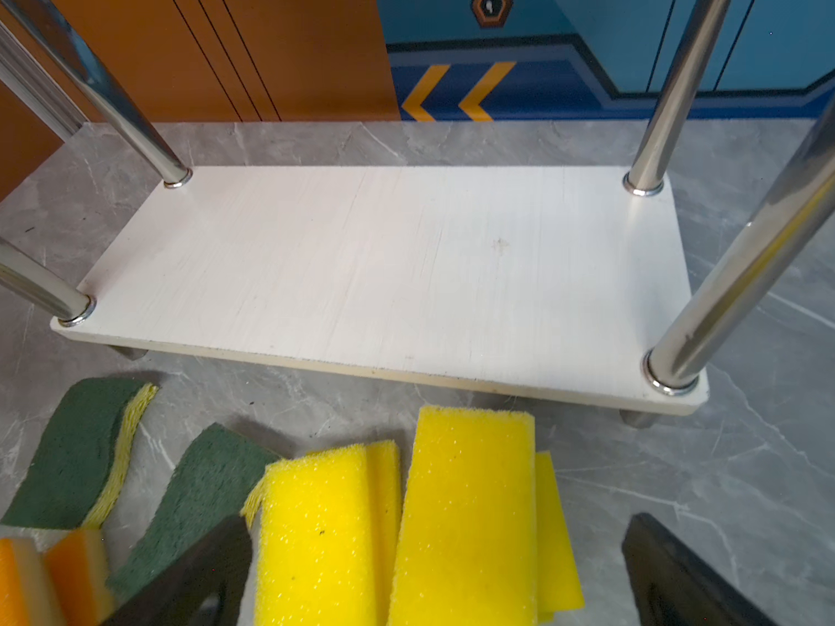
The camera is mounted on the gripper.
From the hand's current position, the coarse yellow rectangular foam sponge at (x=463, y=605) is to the right.
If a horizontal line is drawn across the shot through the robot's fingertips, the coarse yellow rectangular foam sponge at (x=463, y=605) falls below it.
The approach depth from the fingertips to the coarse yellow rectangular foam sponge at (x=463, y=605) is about 0.033 meters.
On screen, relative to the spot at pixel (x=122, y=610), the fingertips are higher.
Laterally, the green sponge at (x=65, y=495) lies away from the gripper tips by 0.278 meters left.
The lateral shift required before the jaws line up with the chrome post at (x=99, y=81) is 0.284 meters left.
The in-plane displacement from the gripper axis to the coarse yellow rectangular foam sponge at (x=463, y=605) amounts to 0.011 meters right and 0.094 meters down.
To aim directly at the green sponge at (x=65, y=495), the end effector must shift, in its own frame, down.
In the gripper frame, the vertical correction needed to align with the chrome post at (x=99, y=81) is 0.115 meters up.
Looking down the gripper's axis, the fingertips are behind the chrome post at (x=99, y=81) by 0.305 meters.
